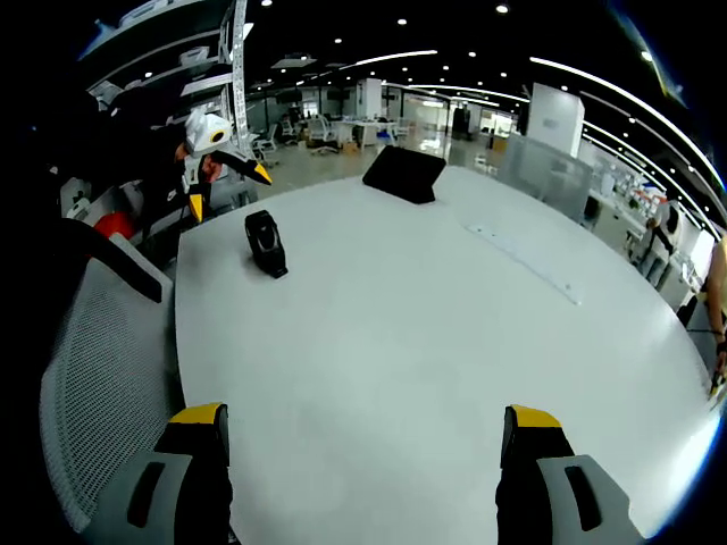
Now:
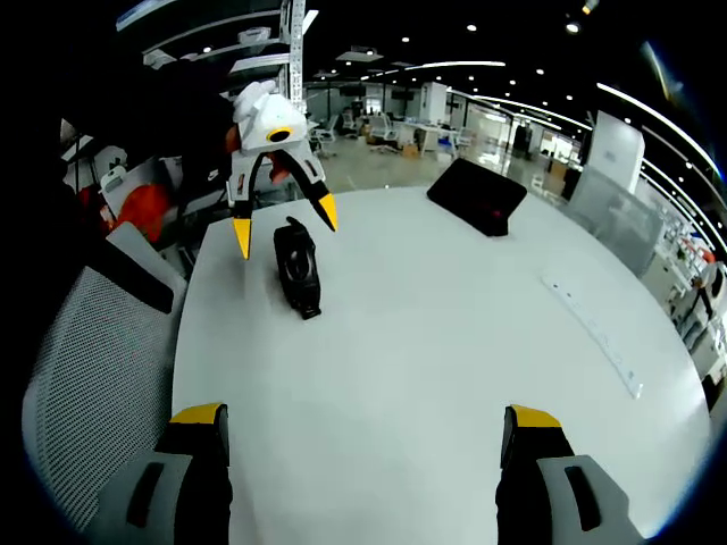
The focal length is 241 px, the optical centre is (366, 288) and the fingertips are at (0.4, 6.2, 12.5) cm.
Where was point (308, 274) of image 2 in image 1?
[274, 243]
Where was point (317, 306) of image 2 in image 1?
[284, 266]
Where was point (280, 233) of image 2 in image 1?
[250, 218]
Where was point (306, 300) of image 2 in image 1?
[275, 264]
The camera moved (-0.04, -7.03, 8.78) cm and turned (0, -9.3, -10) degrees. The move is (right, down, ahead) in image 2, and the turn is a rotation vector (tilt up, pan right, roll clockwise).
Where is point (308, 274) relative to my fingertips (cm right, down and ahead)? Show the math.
In image 1: (274, 243)
Lens distortion: too large to triangulate
Depth by eye ≈ 27.6 cm
Right of the camera ≈ -6.9 cm
Down from the camera ≈ -1.7 cm
Offset = (right, down, depth) - fingertips = (-6.9, -1.7, 27.6) - (0.4, 6.2, 12.5) = (-7.3, -7.9, 15.1) cm
If I closed now, would that point be between the fingertips? no
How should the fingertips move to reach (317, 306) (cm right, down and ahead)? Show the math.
In image 1: (284, 266)
Lens distortion: small
Without the rotation = (284, 266) rotated by (0, 9.3, 10) degrees = (330, 257)
Disparity in y = 257 - 306 = -49 px
Pixels from centre = 257 - 288 = -31 px
Depth = (focal length * move down - pixels from centre * move ahead) / disparity = (241 * (-7.03) - (-31) * 8.78) / (-49) = (-1694.23 - (-272.18)) / (-49) = -1422.05 / (-49) = 29.0 cm
Right of the camera ≈ -6.1 cm
Down from the camera ≈ 2.1 cm
Offset = (right, down, depth) - fingertips = (-6.1, 2.1, 29.0) - (0.4, 6.2, 12.5) = (-6.5, -4.1, 16.5) cm
If I closed now, would that point be between the fingertips? no
